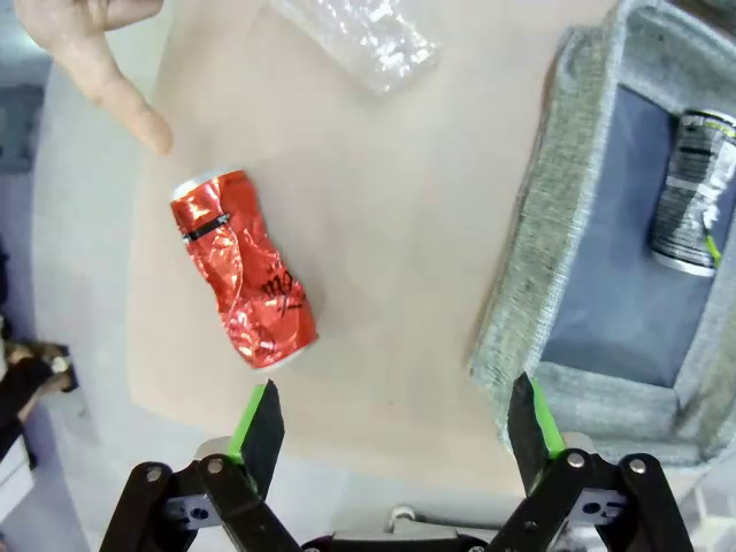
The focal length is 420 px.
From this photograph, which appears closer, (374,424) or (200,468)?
(200,468)

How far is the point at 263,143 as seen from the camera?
264 millimetres

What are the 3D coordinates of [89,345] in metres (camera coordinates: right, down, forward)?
(-1.150, 0.255, 1.404)

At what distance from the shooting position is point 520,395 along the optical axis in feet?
0.424

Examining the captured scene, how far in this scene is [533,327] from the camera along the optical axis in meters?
0.205

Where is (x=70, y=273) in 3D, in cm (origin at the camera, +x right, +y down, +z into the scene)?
(-116.1, -3.7, 130.8)

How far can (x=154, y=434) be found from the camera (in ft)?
4.943

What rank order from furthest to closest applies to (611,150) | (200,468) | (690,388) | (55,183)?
(55,183), (690,388), (611,150), (200,468)

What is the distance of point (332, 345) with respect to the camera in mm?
301

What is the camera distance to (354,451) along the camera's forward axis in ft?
1.075

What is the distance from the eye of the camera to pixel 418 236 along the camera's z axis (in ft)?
0.905

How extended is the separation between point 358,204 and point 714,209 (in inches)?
9.83

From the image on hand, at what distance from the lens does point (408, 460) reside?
0.328m

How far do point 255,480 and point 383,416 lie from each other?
0.740 feet

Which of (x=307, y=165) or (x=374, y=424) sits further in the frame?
(x=374, y=424)

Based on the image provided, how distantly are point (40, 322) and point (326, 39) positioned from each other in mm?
1847

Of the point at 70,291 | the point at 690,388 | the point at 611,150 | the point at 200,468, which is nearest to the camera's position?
the point at 200,468

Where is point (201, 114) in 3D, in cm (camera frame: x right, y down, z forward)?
(-12.0, -11.8, 26.0)

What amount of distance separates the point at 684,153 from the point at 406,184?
202 millimetres

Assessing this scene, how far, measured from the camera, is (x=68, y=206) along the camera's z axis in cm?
122.8

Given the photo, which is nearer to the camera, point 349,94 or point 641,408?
point 349,94

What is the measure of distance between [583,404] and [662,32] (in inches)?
10.79

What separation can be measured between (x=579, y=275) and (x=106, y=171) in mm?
1444
